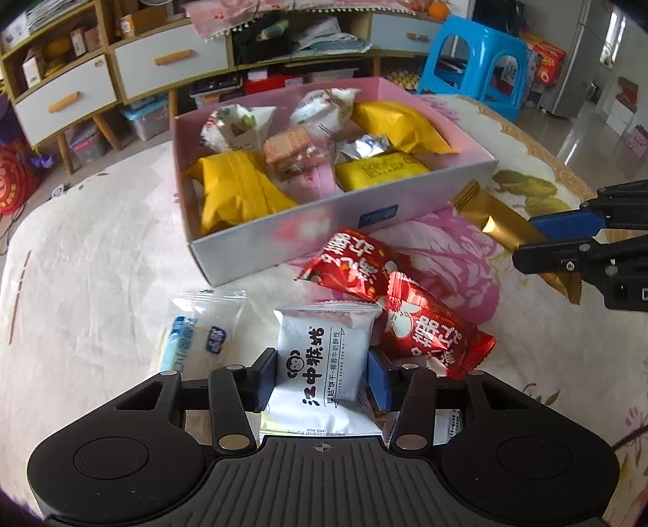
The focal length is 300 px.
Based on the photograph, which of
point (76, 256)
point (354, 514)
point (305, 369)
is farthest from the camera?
point (76, 256)

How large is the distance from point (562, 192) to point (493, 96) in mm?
1108

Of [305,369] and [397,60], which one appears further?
[397,60]

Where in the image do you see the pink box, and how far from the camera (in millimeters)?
[284, 239], 188 millimeters

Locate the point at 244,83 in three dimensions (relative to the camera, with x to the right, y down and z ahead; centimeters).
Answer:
(-28.9, -71.3, 89.9)

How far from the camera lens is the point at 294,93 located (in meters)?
0.289

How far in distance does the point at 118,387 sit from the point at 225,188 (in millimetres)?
148

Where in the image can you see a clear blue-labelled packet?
(199, 324)

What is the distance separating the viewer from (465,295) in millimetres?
195

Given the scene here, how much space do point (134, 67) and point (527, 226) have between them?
107.2 centimetres

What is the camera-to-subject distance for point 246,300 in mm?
191

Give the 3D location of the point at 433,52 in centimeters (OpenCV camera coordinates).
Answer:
(45.1, -94.5, 92.6)

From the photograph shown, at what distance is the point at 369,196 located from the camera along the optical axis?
0.615 ft

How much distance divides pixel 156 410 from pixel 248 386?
38 millimetres

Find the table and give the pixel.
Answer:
(89, 260)

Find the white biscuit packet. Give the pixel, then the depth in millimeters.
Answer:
(324, 365), 140 millimeters

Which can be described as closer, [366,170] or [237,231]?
[237,231]

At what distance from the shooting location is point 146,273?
20.1cm

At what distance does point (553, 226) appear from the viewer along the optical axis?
15.3 cm

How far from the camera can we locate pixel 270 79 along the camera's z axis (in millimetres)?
910

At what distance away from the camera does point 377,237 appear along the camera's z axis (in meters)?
0.220
